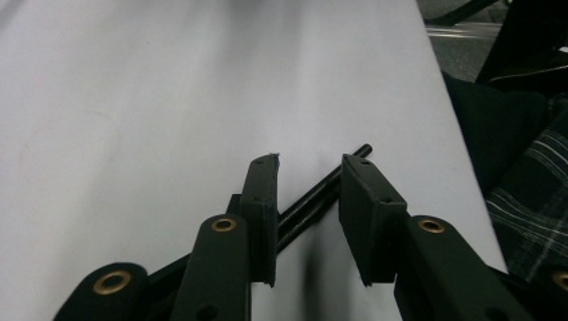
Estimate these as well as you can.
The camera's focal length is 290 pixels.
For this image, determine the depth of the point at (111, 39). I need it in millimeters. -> Estimated at 161 millimeters.
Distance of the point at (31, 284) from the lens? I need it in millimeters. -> About 100 millimeters from the camera.
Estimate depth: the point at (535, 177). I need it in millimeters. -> It's 186 millimeters away.
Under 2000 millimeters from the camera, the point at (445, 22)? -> Yes
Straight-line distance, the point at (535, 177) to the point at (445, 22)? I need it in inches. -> roughly 46.2 inches
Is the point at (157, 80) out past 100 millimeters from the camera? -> Yes
